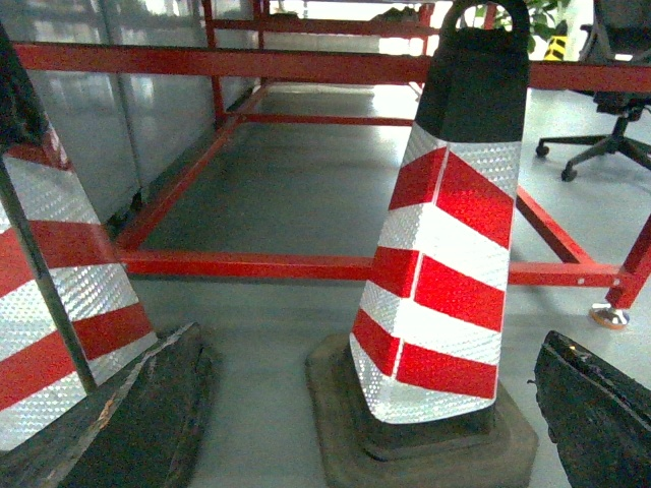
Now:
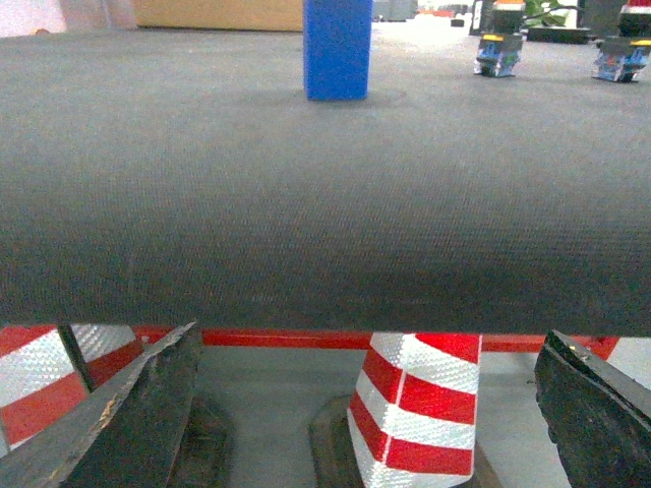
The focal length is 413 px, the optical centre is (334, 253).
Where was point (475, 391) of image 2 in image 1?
[504, 288]
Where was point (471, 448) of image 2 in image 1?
[495, 364]
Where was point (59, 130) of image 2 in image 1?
out of view
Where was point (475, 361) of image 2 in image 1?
[506, 245]
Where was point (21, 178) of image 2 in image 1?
out of view
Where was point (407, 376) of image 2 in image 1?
[425, 259]
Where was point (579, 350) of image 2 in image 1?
on the gripper
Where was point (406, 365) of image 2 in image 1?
[424, 245]
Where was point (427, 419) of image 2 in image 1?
[447, 318]
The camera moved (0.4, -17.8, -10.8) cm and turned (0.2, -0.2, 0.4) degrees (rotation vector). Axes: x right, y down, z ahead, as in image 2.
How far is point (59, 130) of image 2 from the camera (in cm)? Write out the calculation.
Match in image 1: out of view, so can't triangulate
Depth by eye ≈ 23.1 cm
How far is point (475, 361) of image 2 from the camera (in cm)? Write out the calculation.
Match in image 1: (506, 245)
Lens distortion: small
Corrected for the turn = (506, 245) rotated by (-0.2, 0.2, -0.4) degrees = (508, 245)
Shift in y = 245 - 361 = -116 px
Pixels from centre = 245 - 253 = -8 px
Depth = (focal length · move down - pixels from centre · move ahead) / shift = (413 · (-17.8) - (-8) · (-10.8)) / (-116) = (-7351.4 - 86.4) / (-116) = -7437.8 / (-116) = 64.1 cm
